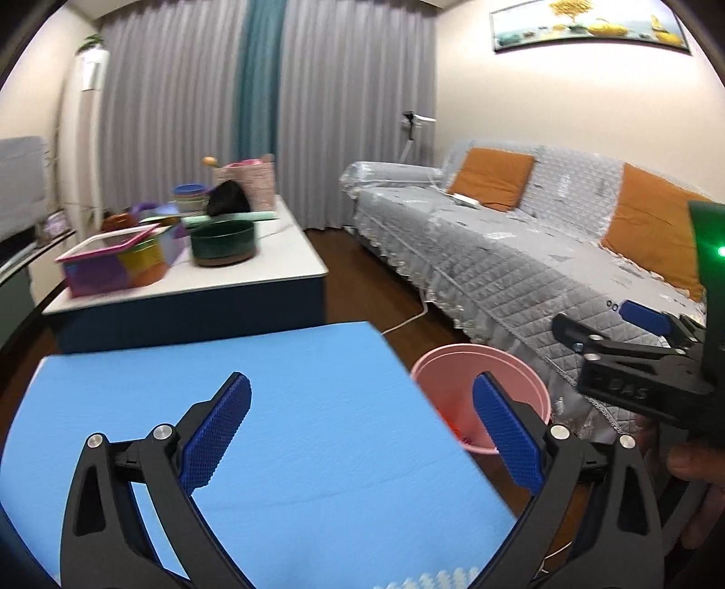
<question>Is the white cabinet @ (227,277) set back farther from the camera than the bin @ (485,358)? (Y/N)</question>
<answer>N</answer>
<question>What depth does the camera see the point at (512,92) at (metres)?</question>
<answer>1.247 m</answer>
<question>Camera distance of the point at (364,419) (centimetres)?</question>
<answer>31.9 cm</answer>
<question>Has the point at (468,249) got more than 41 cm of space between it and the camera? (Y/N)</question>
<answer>Y</answer>
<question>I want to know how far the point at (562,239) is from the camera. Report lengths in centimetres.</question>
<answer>83.7 cm</answer>
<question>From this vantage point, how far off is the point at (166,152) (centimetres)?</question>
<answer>155.5 cm</answer>
